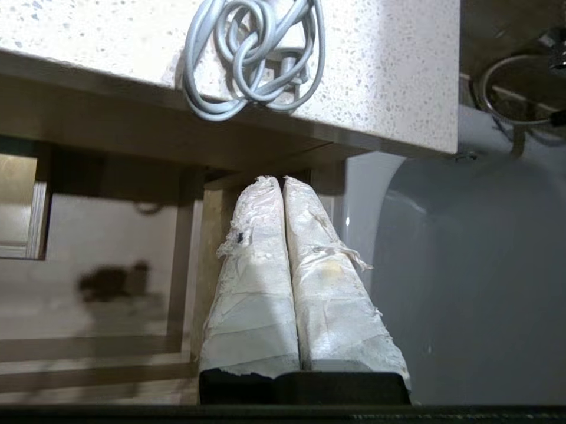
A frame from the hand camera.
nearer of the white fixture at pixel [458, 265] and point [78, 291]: point [78, 291]
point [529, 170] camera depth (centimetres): 90
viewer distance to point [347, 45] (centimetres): 31
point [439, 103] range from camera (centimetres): 36
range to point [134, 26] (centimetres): 23
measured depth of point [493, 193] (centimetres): 99
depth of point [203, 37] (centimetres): 22
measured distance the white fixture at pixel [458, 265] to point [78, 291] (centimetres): 99
